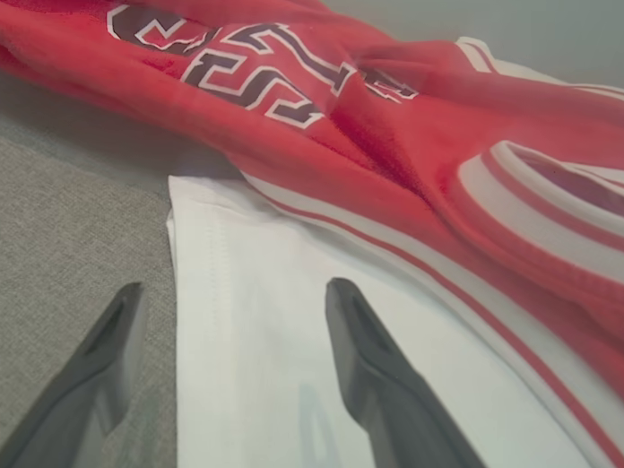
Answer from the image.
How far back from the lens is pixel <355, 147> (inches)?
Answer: about 6.8 inches
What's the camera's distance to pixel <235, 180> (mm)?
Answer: about 184 millimetres
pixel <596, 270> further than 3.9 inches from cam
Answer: yes
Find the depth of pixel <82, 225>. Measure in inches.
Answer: about 6.1 inches
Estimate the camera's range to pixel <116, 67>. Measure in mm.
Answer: about 164 millimetres
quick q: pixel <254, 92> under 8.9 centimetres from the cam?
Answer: no
